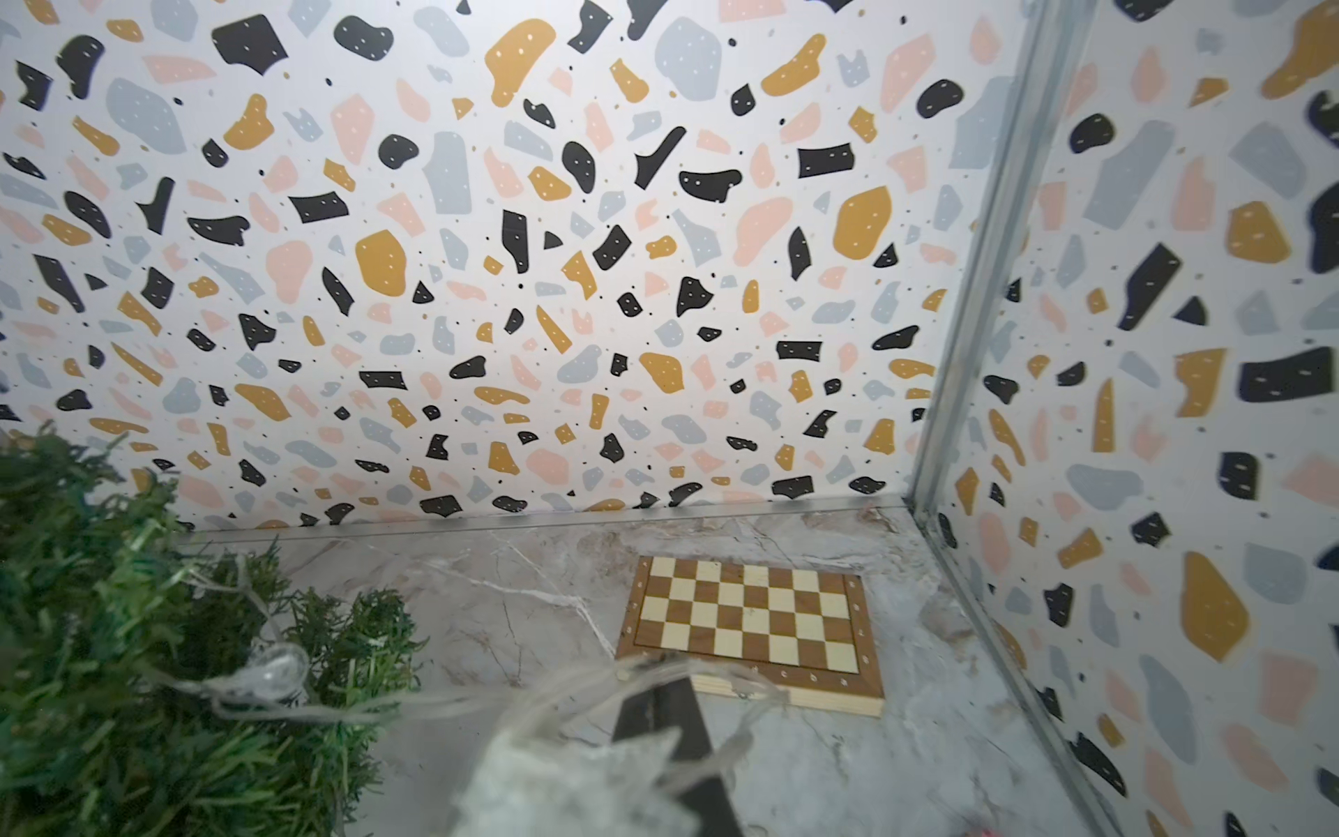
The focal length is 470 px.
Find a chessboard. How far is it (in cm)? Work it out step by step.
Pixel: (774, 620)
Edges: (626, 613), (874, 647)
Apparent span = sqrt((874 - 626)**2 + (647 - 613)**2) = 250 px
Real span ~ 23.7 cm
Depth = focal length * real span / apparent span = 470 * 23.7 / 250 = 44.6 cm
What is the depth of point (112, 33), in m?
0.401
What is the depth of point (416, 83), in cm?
42.1
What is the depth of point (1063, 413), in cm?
41.9
